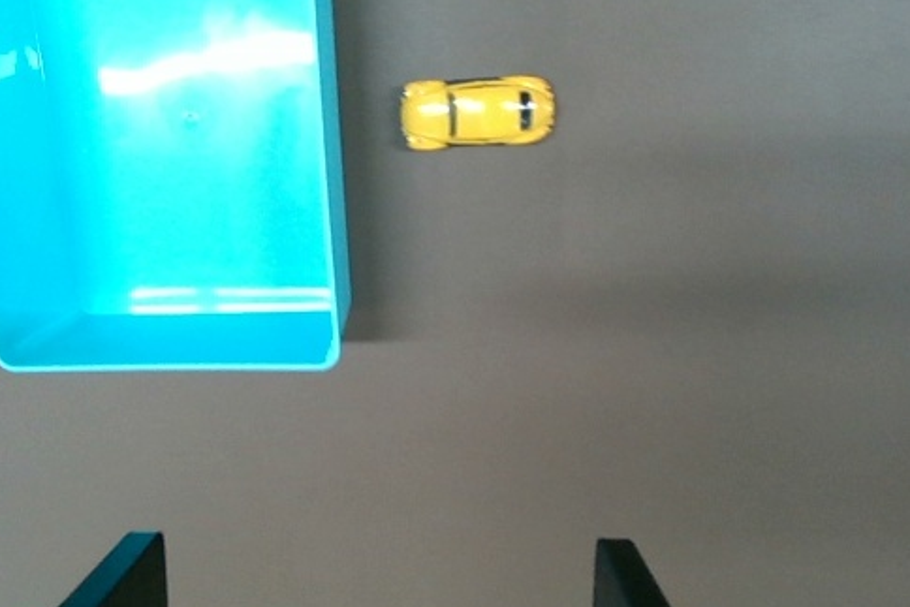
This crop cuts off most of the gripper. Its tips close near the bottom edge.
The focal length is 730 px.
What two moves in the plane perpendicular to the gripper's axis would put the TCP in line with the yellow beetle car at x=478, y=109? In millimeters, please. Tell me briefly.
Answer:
Move 44 millimeters right and 164 millimeters up.
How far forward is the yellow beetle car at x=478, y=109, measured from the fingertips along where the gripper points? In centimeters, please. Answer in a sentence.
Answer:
The approach-axis offset between the TCP and the yellow beetle car at x=478, y=109 is 34 centimeters.
